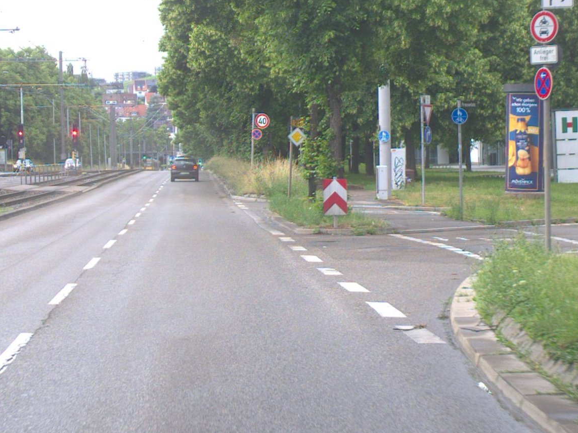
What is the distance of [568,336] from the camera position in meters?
12.4

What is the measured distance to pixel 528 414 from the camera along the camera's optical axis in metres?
10.8

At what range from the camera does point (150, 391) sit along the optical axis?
11694 millimetres

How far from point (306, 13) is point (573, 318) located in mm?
24790

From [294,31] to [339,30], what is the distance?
2.94 meters

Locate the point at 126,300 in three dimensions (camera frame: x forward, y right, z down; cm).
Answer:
(1845, -174, 89)

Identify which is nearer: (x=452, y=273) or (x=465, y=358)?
(x=465, y=358)

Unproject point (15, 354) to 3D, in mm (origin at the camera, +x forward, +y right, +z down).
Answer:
(13471, -2130, 1076)

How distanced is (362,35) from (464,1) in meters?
2.29

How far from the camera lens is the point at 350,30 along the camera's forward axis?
124 ft

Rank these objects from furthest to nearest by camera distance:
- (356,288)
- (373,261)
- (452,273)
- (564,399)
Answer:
(373,261) > (452,273) > (356,288) > (564,399)

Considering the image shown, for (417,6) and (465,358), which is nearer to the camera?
(465,358)

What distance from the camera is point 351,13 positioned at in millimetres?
37865

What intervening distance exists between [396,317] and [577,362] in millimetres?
5623

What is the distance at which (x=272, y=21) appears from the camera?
42638 millimetres

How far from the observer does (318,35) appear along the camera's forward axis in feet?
125

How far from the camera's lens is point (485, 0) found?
1481 inches

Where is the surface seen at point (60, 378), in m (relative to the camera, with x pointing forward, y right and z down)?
(12.22, -1.61, 1.14)

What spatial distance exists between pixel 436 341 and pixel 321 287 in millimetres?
6015

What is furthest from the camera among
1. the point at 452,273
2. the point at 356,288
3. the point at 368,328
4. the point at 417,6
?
the point at 417,6

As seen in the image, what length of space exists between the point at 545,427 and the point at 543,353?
7.39 feet

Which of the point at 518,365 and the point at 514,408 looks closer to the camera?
the point at 514,408

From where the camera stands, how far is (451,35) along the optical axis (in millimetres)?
40012
